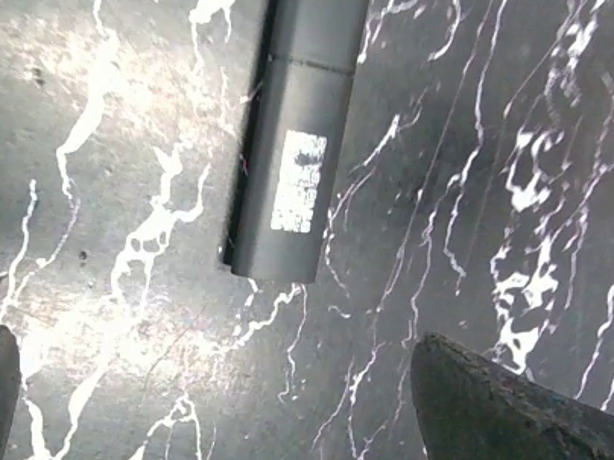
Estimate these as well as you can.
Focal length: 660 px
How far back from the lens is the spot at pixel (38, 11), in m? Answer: Looks like 0.232 m.
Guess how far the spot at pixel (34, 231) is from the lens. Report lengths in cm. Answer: About 24.4 cm from the camera.
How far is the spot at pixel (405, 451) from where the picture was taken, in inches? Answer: Roughly 13.9 in.
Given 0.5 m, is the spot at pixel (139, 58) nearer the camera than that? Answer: yes
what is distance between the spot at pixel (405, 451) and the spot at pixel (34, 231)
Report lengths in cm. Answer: approx 22.5 cm
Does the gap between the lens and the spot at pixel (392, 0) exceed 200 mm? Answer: yes
